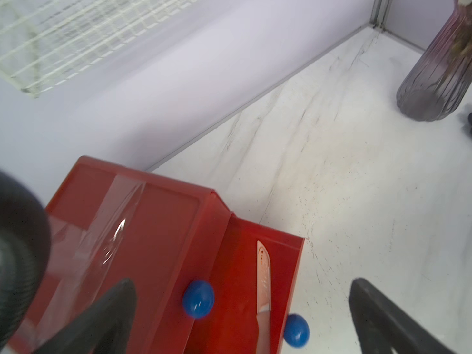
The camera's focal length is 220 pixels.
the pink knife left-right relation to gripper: right
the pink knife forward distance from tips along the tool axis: 11.9 centimetres
